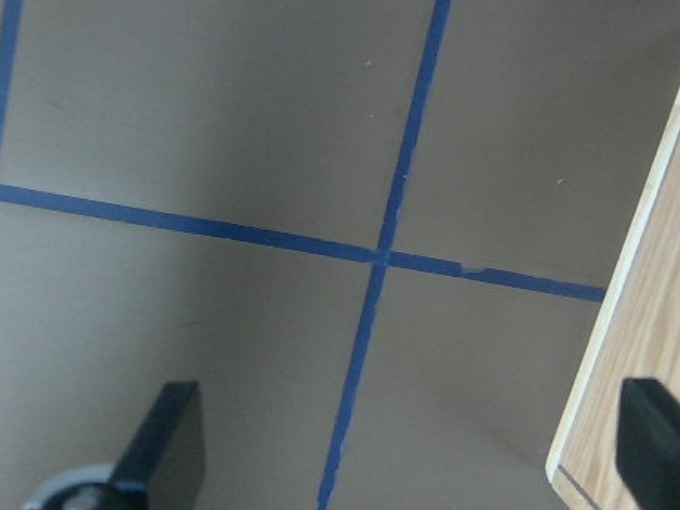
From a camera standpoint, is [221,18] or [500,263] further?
[500,263]

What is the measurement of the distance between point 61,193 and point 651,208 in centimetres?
37.1

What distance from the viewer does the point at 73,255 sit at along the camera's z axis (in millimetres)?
420

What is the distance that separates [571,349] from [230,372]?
23.2cm

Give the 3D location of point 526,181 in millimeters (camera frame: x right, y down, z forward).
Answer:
(122, -48, 448)

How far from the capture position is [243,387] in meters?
0.452

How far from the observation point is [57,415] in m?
0.440

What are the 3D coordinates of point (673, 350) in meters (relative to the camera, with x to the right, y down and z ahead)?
(0.192, 0.055, 0.396)

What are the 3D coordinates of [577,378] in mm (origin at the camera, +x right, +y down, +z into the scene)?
(166, 86, 483)

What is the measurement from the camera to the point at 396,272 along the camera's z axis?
44.9 cm

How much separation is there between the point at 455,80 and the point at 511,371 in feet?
0.655

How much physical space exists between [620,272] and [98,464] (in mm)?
365

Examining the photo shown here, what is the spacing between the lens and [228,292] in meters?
0.437

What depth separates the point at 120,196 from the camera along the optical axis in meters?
0.416

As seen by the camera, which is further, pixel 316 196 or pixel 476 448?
pixel 476 448

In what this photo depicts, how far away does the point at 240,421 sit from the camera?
0.457 metres

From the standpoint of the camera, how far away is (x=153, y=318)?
434 mm

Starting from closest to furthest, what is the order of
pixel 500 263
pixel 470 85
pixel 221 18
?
pixel 221 18 < pixel 470 85 < pixel 500 263

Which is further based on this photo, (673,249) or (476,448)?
(476,448)

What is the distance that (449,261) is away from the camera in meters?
0.452

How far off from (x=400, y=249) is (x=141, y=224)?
0.529 feet

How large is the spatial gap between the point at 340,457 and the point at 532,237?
0.195 metres

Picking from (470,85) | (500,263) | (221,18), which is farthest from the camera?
(500,263)
